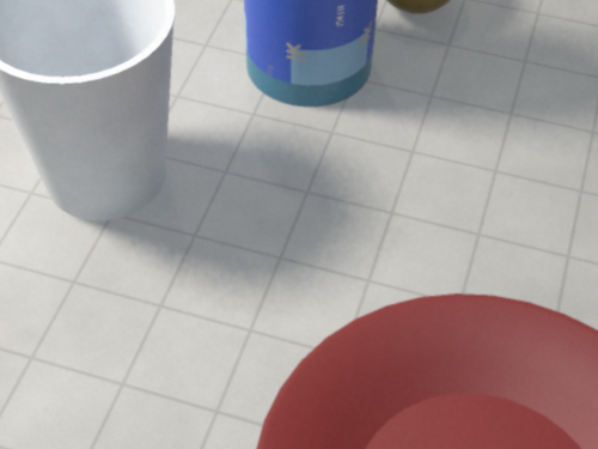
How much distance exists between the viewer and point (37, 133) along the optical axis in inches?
16.72

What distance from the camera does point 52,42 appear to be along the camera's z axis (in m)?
0.463

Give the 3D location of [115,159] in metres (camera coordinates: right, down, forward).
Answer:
(-0.078, -0.028, 0.439)

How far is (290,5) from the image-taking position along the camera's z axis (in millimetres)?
476

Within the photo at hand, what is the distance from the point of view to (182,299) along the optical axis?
1.466 feet

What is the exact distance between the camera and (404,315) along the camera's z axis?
16.51 inches

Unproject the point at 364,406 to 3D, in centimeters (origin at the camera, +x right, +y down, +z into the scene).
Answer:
(2.6, 7.2, 40.5)

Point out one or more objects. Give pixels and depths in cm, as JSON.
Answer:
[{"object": "cup", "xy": [91, 116], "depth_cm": 41.1}]

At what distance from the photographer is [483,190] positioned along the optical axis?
19.27 inches

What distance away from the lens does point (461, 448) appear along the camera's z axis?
0.399 meters

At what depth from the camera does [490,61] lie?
0.547 metres
